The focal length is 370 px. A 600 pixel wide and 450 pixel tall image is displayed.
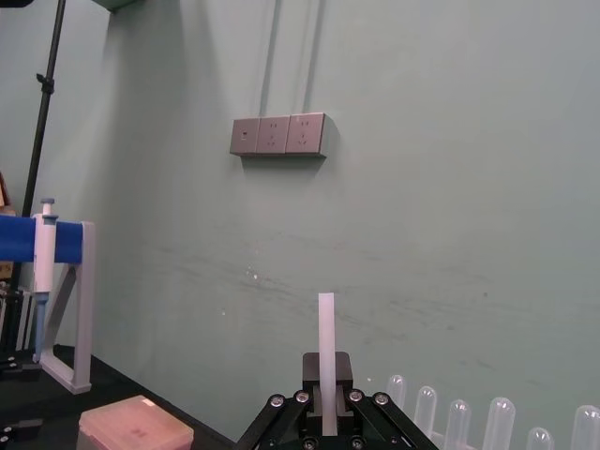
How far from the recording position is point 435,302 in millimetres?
659

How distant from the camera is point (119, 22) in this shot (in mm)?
1357

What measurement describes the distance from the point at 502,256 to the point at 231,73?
31.84 inches

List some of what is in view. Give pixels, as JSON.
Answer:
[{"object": "stirring rod", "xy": [325, 337]}]

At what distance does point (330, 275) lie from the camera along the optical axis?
30.65 inches

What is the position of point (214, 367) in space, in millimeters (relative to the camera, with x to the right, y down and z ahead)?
(-228, 348, 935)

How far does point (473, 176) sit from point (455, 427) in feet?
1.627

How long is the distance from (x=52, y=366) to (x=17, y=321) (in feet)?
1.710

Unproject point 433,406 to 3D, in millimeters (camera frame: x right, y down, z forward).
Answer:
(92, 124, 259)

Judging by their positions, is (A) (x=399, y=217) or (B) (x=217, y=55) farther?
(B) (x=217, y=55)

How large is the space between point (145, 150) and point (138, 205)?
181 mm

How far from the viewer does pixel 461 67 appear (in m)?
0.669

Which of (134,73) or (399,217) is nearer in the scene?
(399,217)

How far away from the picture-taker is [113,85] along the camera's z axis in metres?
1.336

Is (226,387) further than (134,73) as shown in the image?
No

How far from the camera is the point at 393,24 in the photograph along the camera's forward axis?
751mm

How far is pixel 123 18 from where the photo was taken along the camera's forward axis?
1.342m

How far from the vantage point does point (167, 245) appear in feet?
3.550
